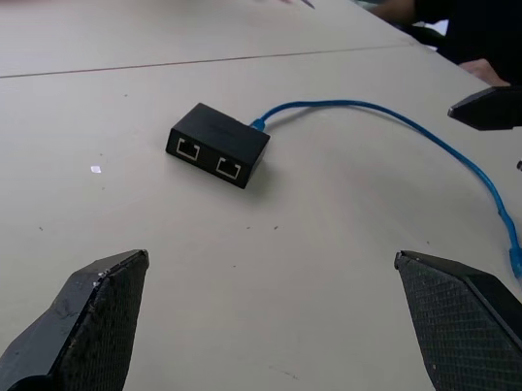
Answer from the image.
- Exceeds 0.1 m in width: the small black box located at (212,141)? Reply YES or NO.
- NO.
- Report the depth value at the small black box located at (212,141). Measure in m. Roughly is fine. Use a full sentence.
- Relative to the camera, the small black box located at (212,141) sits at a depth of 0.23 m.
